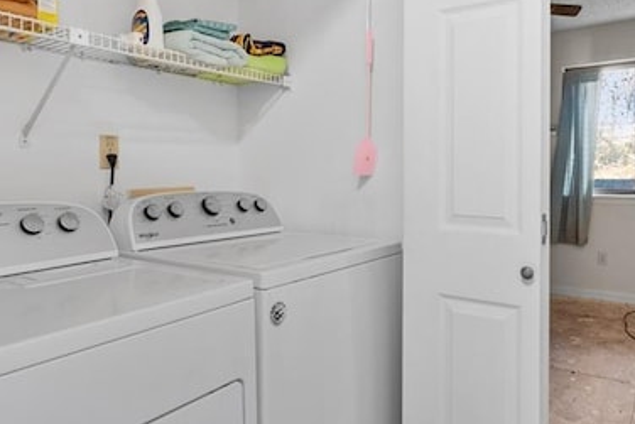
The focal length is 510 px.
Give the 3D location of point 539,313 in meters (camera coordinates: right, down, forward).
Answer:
(0.59, 0.27, 1.39)

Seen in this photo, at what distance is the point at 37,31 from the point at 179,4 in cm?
77

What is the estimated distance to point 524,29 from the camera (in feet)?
4.36

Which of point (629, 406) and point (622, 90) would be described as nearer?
point (629, 406)

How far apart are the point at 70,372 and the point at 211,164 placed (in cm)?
135

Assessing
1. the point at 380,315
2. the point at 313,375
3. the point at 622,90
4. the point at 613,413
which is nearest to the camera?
the point at 313,375

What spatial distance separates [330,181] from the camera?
1.97 meters

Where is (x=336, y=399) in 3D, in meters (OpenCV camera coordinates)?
(0.05, 0.51, 1.45)

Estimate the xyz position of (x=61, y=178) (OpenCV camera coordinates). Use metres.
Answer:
(-0.80, -0.11, 1.61)

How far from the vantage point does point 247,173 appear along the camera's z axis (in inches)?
86.2

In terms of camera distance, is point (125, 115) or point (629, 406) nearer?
point (125, 115)

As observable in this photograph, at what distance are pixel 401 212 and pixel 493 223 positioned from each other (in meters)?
0.43

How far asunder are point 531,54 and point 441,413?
1.06 metres

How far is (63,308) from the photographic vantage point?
37.4 inches

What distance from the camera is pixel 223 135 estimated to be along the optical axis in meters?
2.14

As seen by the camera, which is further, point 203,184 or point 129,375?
point 203,184

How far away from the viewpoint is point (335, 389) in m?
1.44

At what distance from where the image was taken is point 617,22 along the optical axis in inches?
170

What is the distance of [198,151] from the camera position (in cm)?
204

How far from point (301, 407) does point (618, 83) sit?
4490mm

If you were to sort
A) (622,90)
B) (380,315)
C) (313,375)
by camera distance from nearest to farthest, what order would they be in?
(313,375) → (380,315) → (622,90)

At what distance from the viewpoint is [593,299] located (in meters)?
4.67

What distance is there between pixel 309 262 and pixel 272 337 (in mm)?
215
